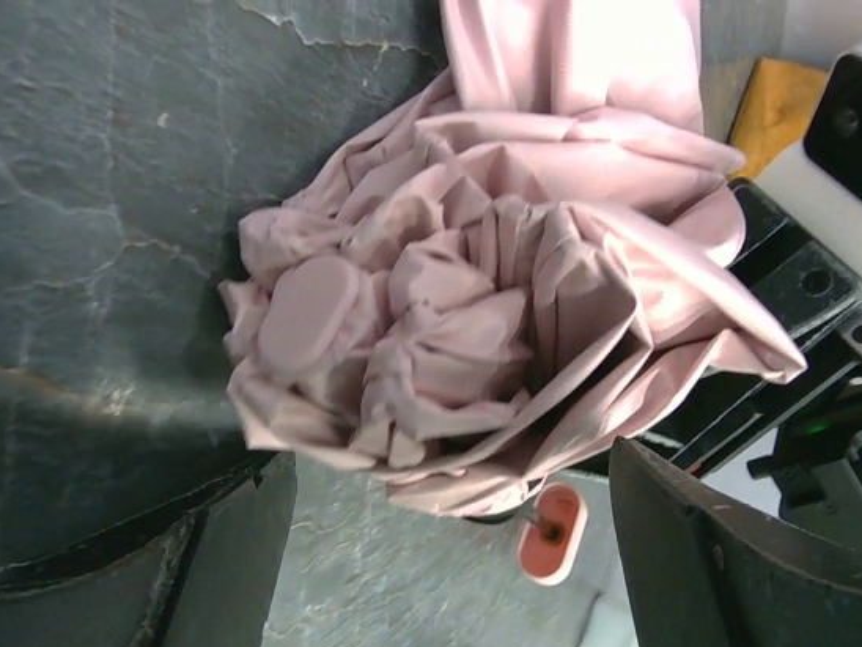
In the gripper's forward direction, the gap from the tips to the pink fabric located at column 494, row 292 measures 1.1 centimetres.
